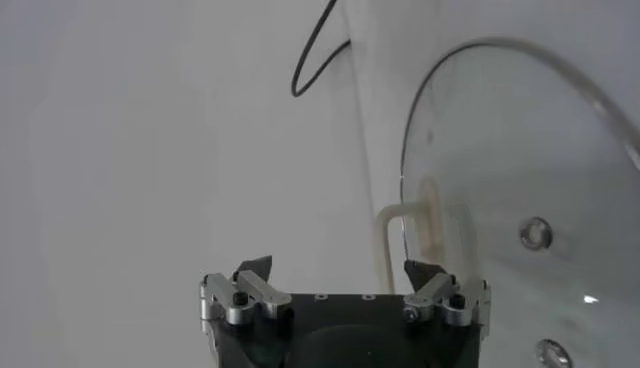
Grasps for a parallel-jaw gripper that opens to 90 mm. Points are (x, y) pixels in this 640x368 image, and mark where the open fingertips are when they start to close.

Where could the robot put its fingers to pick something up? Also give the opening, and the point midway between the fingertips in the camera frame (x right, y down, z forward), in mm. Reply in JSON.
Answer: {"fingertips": [[526, 214], [577, 256]], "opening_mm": 33, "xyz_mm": [104, 22, 150]}

